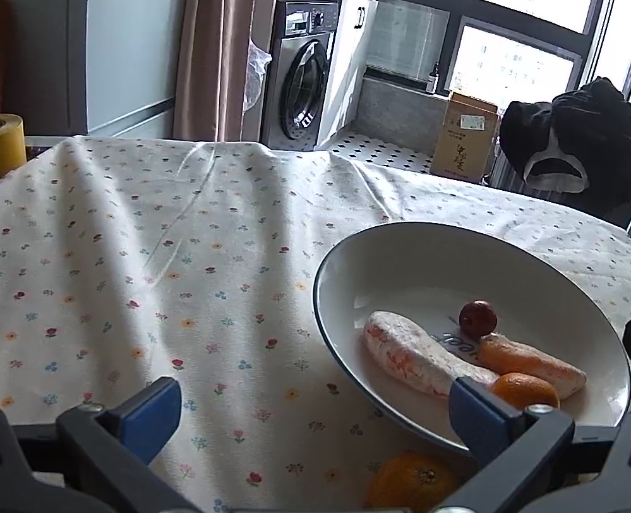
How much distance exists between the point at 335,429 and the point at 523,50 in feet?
9.211

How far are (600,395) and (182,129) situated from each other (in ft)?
3.757

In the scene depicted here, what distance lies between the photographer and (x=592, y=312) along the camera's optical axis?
28.8 cm

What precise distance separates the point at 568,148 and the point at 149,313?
1.157 metres

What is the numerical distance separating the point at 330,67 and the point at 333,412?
2.084 meters

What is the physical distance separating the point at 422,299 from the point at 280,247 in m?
0.108

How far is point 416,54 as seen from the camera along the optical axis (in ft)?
8.691

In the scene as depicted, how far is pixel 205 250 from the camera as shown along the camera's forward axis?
335mm

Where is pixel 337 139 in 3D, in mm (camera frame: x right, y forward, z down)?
(126, 2633, -671)

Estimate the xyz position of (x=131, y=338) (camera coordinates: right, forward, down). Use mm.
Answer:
(-98, 236, 44)

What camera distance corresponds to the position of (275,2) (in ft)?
4.660

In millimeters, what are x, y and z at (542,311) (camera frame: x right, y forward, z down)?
(163, 308, 38)

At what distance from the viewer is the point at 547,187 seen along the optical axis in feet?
3.727

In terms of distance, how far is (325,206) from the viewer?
42.2cm

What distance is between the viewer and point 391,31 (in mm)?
2622

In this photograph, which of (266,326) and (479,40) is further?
(479,40)

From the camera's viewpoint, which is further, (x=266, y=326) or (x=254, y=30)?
(x=254, y=30)

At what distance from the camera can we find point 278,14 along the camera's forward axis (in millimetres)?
1453

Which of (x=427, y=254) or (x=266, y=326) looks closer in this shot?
(x=266, y=326)

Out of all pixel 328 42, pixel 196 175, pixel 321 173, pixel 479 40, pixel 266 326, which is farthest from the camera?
pixel 479 40

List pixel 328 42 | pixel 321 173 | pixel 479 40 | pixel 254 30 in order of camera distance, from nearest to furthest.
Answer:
1. pixel 321 173
2. pixel 254 30
3. pixel 328 42
4. pixel 479 40

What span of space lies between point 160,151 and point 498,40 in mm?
2593

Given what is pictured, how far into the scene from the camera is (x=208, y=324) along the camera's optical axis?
0.272 meters
